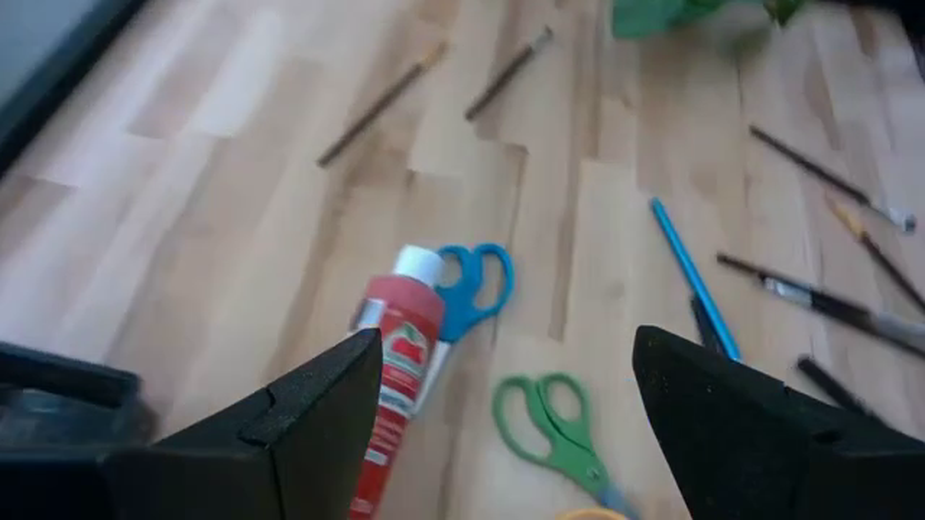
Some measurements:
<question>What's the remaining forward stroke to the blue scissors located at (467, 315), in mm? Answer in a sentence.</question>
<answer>The approach-axis offset between the TCP and the blue scissors located at (467, 315) is 171mm.</answer>
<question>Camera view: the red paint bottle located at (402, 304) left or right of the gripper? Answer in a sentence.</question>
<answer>The side of the gripper that the red paint bottle located at (402, 304) is on is the left.</answer>
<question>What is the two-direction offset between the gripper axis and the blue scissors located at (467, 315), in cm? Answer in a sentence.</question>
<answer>Aligning the claw with the blue scissors located at (467, 315) in gripper coordinates takes 1.0cm to the left and 7.6cm down.</answer>
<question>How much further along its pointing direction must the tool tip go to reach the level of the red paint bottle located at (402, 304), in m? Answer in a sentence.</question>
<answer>Moving straight along its axis, the tool tip reaches the level of the red paint bottle located at (402, 304) after 0.132m.</answer>
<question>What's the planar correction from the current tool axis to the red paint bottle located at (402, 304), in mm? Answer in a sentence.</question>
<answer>The sideways and vertical offset from the gripper's axis to the red paint bottle located at (402, 304) is 45mm to the left and 50mm down.</answer>
